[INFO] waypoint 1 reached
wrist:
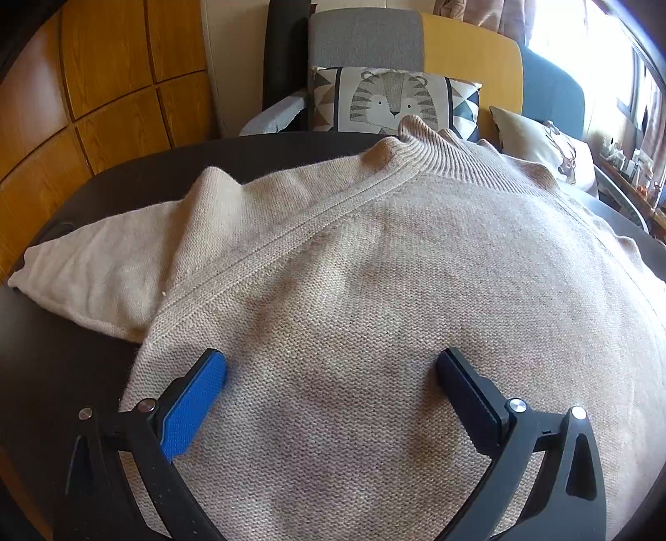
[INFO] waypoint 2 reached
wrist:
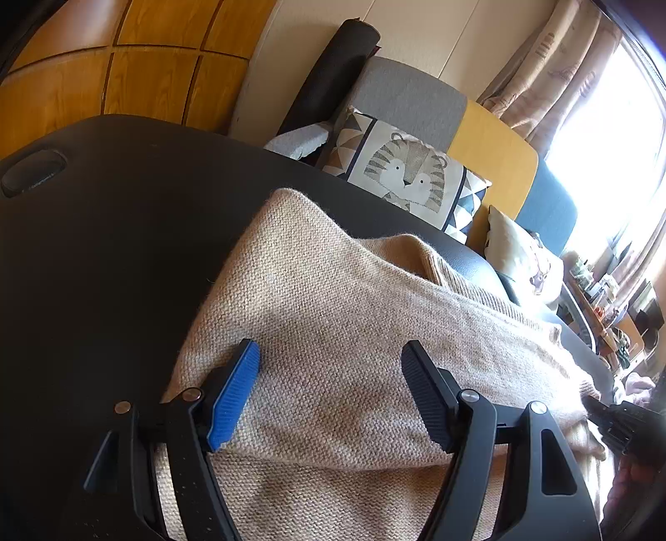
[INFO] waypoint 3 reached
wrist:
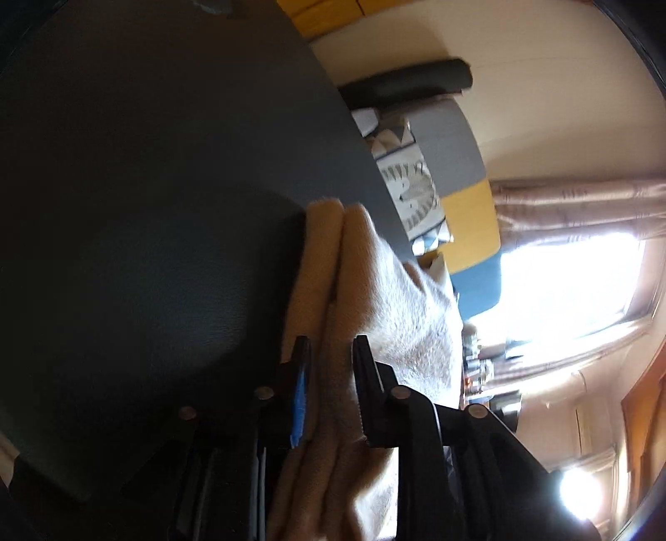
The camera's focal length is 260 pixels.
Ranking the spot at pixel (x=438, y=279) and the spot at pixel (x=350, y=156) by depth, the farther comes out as the spot at pixel (x=438, y=279).
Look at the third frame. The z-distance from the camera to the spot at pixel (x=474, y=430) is 58 mm.
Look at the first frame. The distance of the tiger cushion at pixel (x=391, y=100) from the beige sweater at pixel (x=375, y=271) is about 668 mm.
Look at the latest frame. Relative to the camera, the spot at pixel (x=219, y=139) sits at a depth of 130 mm.
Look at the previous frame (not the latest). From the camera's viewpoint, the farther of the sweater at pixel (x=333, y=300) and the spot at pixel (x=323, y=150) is the spot at pixel (x=323, y=150).
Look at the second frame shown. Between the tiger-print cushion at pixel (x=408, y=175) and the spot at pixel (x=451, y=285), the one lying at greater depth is the tiger-print cushion at pixel (x=408, y=175).
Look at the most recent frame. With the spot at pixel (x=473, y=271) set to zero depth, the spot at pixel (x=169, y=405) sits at -1029 mm.
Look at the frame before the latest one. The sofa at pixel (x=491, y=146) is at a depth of 674 mm.
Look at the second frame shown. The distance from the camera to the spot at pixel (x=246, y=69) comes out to 816 mm.
